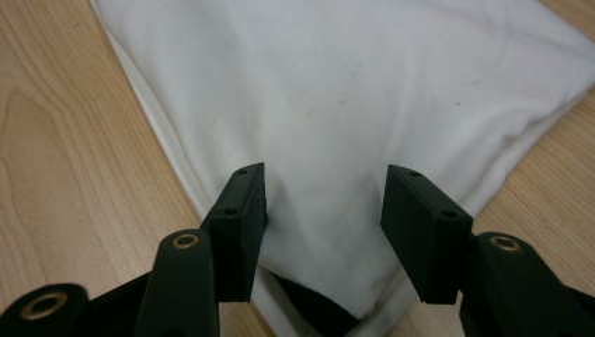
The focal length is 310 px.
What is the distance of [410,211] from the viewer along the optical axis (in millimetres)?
80

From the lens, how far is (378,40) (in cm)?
15.0

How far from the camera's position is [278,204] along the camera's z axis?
0.100m

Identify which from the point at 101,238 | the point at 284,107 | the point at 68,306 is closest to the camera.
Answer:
the point at 68,306

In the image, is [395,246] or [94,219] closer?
[395,246]

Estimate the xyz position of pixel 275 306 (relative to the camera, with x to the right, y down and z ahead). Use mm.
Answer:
(-7, 46, 101)

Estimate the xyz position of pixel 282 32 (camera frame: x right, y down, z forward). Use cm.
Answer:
(-0.7, -6.8, 15.1)

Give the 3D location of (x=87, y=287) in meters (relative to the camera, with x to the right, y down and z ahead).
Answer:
(-0.070, 0.040, 0.102)

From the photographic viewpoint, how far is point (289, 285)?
10.4 centimetres

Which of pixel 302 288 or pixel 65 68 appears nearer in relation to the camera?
pixel 302 288

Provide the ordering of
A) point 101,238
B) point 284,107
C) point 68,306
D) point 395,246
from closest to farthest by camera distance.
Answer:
1. point 68,306
2. point 395,246
3. point 101,238
4. point 284,107

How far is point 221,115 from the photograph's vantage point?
0.130 meters

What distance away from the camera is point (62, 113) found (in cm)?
13.2

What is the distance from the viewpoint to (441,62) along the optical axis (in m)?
0.144

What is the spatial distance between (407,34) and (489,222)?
0.097m

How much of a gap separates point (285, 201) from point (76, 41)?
0.138 m

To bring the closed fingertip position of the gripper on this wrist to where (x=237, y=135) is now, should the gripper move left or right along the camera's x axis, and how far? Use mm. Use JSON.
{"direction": "left", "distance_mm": 33}

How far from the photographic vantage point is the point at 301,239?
99mm

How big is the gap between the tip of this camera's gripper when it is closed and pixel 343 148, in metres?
0.023

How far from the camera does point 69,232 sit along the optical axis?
0.360 feet

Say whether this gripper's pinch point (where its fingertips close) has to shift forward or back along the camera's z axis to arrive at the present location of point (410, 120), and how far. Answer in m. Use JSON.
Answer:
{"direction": "forward", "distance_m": 0.019}

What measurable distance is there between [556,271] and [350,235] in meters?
0.074

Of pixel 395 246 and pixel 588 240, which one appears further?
pixel 588 240

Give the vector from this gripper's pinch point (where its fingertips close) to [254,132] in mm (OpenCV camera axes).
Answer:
(-26, -23, 14)

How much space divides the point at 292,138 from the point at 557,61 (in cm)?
13.7

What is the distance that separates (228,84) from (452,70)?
10.4 cm

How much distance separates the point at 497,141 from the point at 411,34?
0.066 m
